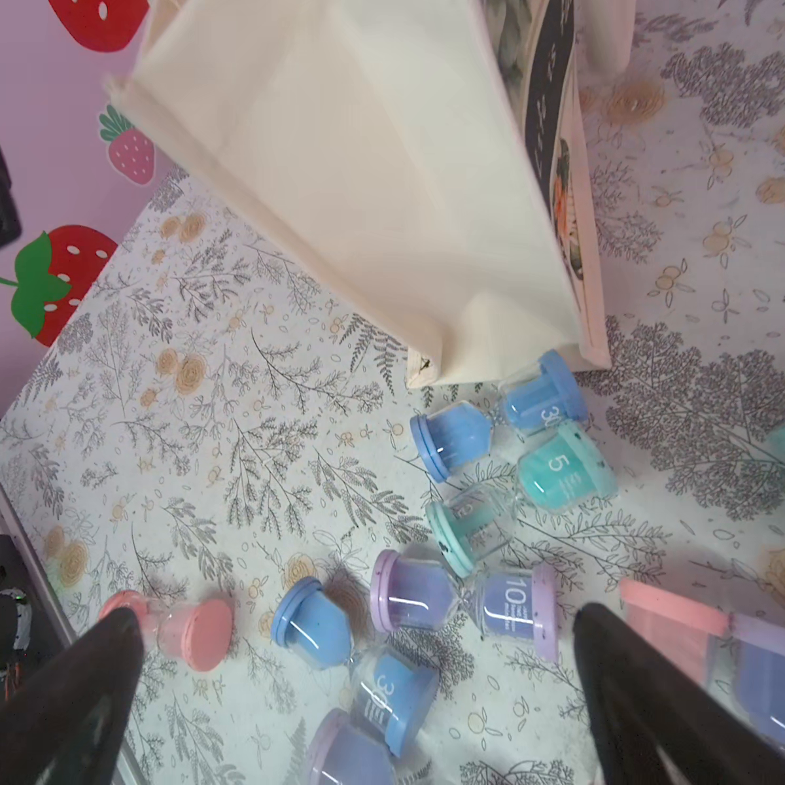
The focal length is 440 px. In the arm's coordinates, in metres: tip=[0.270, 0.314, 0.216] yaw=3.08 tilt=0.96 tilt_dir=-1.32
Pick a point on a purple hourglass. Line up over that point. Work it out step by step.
Purple hourglass: pixel (468, 600)
Going straight down, the gripper lands at: (483, 617)
Offset right in the image ≈ -0.010 m
Offset up in the image ≈ 0.007 m
Image right, in the arm's axes = (cos(yaw), sin(yaw)) = (cos(3.08), sin(3.08)) = (-0.998, 0.062)
Image up, in the arm's axes = (-sin(yaw), cos(yaw)) = (-0.062, -0.998)
Move = offset right × image right + offset up × image up = -0.010 × (-0.998, 0.062) + 0.007 × (-0.062, -0.998) = (0.010, -0.008) m
New position = tip + move = (0.270, 0.314) + (0.010, -0.008) = (0.280, 0.306) m
Length of the move = √(0.010² + (-0.008)²) = 0.013 m
Lined up to begin with (within 0.02 m)? 0.013 < 0.02, so yes
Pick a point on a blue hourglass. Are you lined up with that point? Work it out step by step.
Blue hourglass: pixel (495, 422)
Going straight down, the gripper lands at: (483, 617)
Offset right in the image ≈ 0.018 m
Offset up in the image ≈ 0.105 m
Image right, in the arm's axes = (cos(yaw), sin(yaw)) = (cos(3.08), sin(3.08)) = (-0.998, 0.062)
Image up, in the arm's axes = (-sin(yaw), cos(yaw)) = (-0.062, -0.998)
Move = offset right × image right + offset up × image up = 0.018 × (-0.998, 0.062) + 0.105 × (-0.062, -0.998) = (-0.024, -0.104) m
New position = tip + move = (0.270, 0.314) + (-0.024, -0.104) = (0.246, 0.210) m
Length of the move = √((-0.024)² + (-0.104)²) = 0.107 m
Lined up (within 0.02 m)? 0.107 ≥ 0.02, so no
